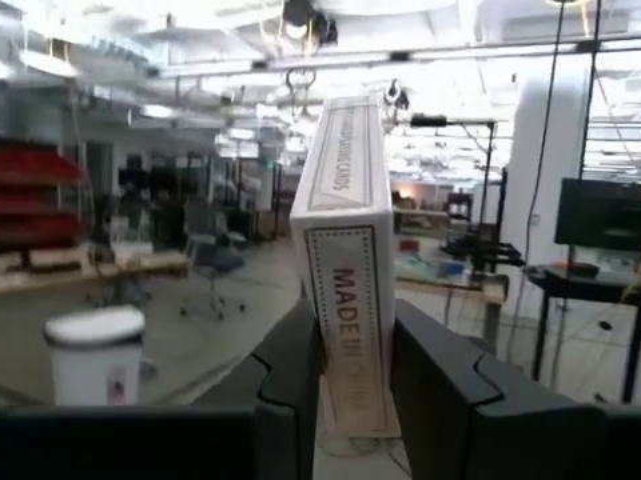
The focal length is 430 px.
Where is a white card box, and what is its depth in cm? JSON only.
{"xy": [345, 240], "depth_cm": 7.7}
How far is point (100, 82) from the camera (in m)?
4.721
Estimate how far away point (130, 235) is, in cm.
313.3
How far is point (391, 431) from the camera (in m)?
0.100
